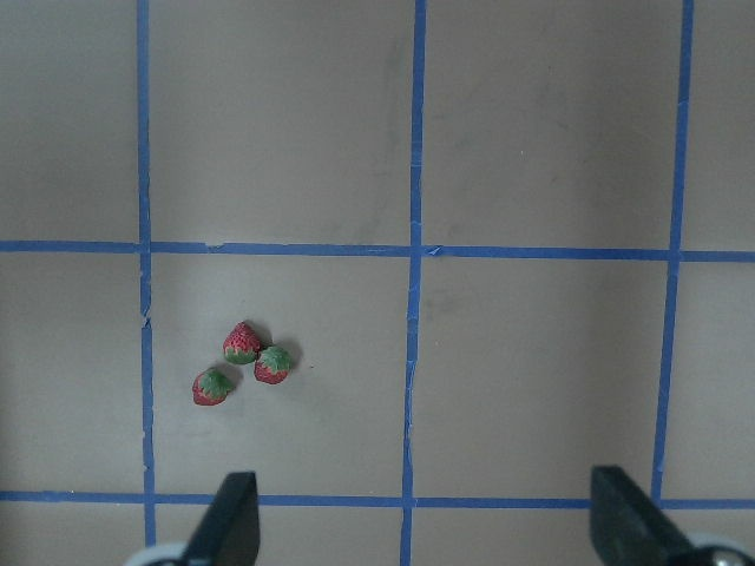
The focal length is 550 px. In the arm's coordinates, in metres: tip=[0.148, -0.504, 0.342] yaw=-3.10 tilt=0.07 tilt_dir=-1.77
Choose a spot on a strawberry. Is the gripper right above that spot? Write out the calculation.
Strawberry: at (242, 347)
Spot straight below the gripper: (390, 335)
Error right in the image ≈ -0.129 m
Error up in the image ≈ -0.003 m
Image right, in the arm's axes = (cos(yaw), sin(yaw)) = (cos(-3.10), sin(-3.10)) = (-0.999, -0.042)
Image up, in the arm's axes = (-sin(yaw), cos(yaw)) = (0.042, -0.999)
Move = error right · image right + error up · image up = -0.129 · (-0.999, -0.042) + (-0.003) · (0.042, -0.999) = (0.129, 0.008) m
New position = tip + move = (0.148, -0.504) + (0.129, 0.008) = (0.277, -0.496) m
Distance to move = √(0.129² + 0.008²) = 0.129 m
Lined up (within 0.02 m)? 0.129 ≥ 0.02, so no
